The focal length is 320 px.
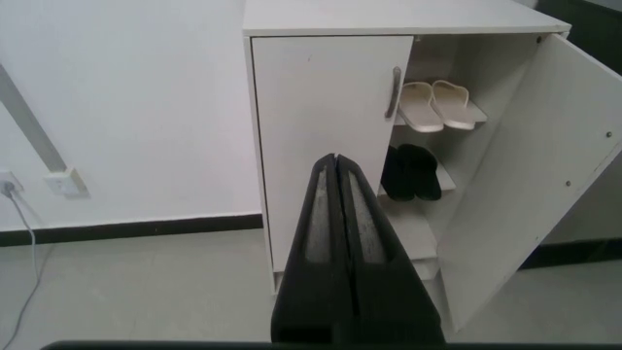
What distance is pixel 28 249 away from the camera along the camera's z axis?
1023 mm

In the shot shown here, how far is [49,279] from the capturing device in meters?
0.96

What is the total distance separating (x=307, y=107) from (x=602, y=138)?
0.42 meters

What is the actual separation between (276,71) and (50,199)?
0.88 m

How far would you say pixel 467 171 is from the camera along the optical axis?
2.484 feet

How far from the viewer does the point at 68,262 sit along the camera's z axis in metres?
0.99

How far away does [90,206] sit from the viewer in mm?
962

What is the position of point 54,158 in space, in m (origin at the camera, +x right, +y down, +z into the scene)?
(-0.671, -0.047, 0.831)

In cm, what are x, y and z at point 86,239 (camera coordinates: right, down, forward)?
(-73.2, 20.7, 103.8)

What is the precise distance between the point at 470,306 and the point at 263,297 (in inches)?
22.04

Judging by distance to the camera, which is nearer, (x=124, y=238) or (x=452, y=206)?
(x=452, y=206)

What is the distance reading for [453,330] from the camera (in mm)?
899

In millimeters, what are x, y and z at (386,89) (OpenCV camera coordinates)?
(126, -143, 522)

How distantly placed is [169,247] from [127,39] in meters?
0.65

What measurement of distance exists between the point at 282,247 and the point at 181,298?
0.40 meters

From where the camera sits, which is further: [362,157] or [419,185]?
[419,185]

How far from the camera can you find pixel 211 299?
932 mm

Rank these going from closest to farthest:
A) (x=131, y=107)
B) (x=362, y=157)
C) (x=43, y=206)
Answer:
(x=362, y=157)
(x=131, y=107)
(x=43, y=206)

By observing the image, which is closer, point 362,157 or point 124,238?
point 362,157

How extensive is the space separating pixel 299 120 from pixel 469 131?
44.5 centimetres

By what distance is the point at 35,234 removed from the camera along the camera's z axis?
3.314 ft

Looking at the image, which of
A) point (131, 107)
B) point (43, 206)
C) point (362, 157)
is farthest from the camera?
point (43, 206)

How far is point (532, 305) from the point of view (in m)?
0.96
